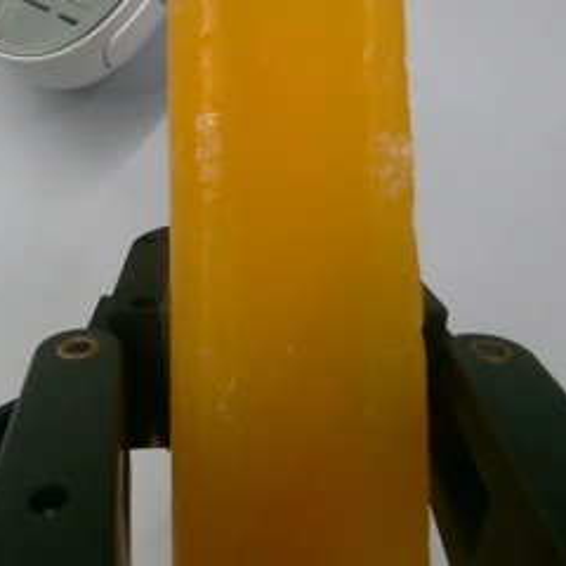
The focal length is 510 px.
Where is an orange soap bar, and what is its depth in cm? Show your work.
Position in the image: (300, 376)
Opposite edges: (170, 283), (417, 282)
Span in pixels = sqrt((417 - 170)^2 + (283 - 282)^2) = 247 px
Real span ≈ 3.6 cm
Depth = focal length * real span / span in pixels = 510 * 3.6 / 247 = 7.4 cm
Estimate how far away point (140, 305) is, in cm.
8.7
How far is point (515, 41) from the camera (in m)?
0.240
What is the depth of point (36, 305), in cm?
23.0
